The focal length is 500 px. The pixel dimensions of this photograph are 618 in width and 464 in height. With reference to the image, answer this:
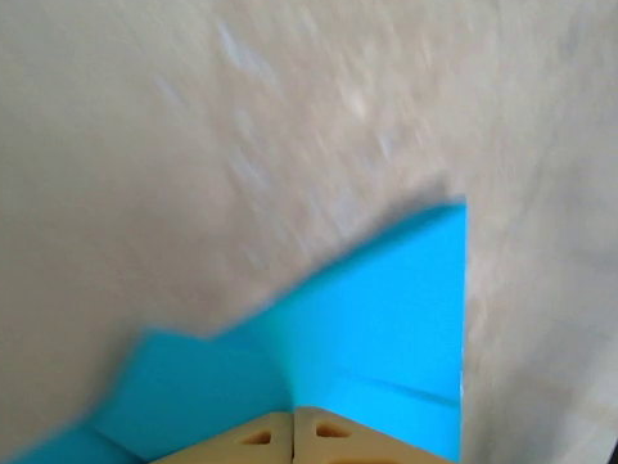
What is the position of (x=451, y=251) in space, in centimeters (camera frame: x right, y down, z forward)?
(3.1, 0.4, 11.2)

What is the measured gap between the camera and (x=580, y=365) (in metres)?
0.217

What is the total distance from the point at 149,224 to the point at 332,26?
42 millimetres

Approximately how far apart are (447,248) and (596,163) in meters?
0.092

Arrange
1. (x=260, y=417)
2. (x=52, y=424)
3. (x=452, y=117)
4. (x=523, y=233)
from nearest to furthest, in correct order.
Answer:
(x=52, y=424) < (x=260, y=417) < (x=452, y=117) < (x=523, y=233)

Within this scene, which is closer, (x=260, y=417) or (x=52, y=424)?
(x=52, y=424)

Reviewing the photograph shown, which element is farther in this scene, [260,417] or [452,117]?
[452,117]

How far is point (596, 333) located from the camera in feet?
0.724

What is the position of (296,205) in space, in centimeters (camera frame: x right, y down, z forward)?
(-0.2, -0.4, 8.2)

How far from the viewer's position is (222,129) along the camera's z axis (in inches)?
2.74

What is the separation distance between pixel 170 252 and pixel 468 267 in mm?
84

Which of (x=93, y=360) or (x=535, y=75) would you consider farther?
(x=535, y=75)

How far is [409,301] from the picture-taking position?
10.7cm

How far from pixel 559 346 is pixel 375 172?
5.46 inches

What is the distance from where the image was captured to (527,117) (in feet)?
0.424

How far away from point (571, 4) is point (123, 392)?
0.450 ft

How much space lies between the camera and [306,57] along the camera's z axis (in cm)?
7.7

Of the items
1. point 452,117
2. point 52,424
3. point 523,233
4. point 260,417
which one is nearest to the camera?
point 52,424

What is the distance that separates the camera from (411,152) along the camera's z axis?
0.100 metres

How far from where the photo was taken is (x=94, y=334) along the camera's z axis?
0.063m

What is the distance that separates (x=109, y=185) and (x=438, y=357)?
91 millimetres

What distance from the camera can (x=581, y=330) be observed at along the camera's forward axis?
0.669 feet

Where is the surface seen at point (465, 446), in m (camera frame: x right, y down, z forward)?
(0.048, 0.066, 0.154)
